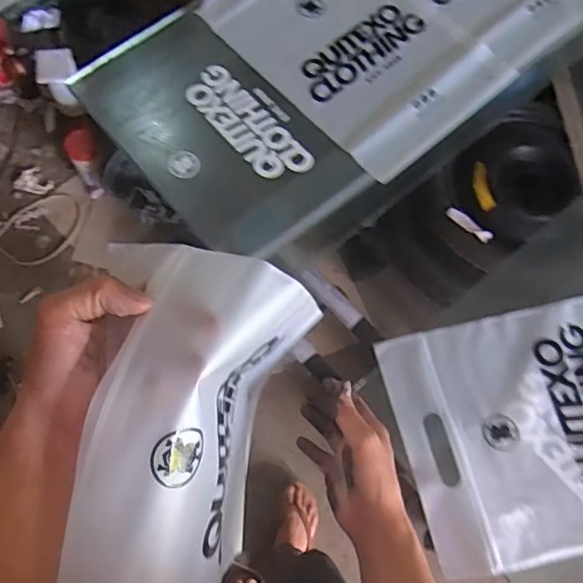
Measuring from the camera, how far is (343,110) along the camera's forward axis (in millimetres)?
723

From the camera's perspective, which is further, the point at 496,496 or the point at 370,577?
the point at 496,496

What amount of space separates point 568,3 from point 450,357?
51.9 cm

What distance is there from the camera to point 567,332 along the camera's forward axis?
24.25 inches

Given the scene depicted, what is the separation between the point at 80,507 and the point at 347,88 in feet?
2.030

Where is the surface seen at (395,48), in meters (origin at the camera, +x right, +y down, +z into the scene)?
(0.133, -0.315, 0.767)

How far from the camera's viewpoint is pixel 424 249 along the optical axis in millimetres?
1338

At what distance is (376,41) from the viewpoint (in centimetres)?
76.9

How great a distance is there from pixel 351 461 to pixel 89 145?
1340mm

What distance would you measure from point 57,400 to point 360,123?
0.547 metres

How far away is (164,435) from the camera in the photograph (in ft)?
0.932

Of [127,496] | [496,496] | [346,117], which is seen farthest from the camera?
[346,117]

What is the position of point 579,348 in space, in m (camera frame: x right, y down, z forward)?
(0.311, 0.065, 0.610)

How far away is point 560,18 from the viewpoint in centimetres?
78.0

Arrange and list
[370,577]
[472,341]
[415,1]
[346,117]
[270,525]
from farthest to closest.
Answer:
[270,525]
[415,1]
[346,117]
[472,341]
[370,577]

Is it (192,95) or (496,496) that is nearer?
(496,496)

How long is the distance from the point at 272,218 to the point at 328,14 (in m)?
0.309

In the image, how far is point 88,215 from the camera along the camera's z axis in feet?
5.389

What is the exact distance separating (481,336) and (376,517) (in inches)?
10.42

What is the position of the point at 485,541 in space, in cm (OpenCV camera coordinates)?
(18.9, 24.6, 51.9)

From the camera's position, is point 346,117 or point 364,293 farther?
point 364,293

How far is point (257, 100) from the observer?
72.8 centimetres

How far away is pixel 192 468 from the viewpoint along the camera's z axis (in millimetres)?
299
